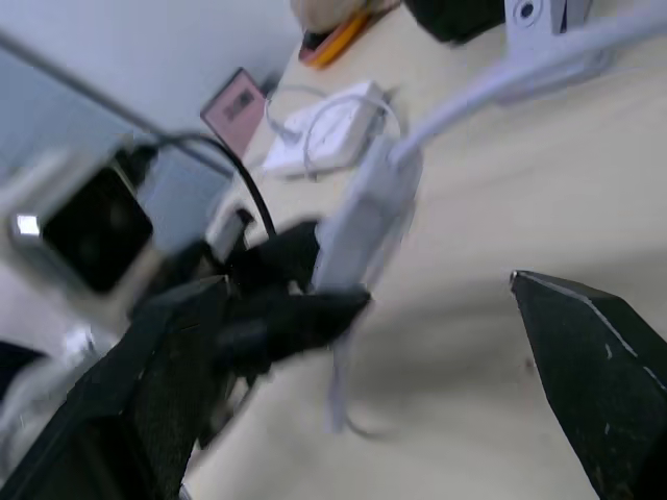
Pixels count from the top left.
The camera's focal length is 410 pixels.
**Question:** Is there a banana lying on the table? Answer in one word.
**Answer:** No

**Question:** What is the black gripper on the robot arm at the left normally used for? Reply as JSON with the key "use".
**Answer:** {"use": "grasping and holding objects"}

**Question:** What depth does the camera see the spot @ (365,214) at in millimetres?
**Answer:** 121

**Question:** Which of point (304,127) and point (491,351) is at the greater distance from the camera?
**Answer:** point (304,127)

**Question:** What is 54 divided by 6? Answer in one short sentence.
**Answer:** 54 divided by 6 is 9.

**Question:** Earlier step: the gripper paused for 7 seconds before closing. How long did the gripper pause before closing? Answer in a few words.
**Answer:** 7 seconds

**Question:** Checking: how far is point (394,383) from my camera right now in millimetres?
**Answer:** 228

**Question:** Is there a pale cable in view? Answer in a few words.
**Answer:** Yes, there is one.

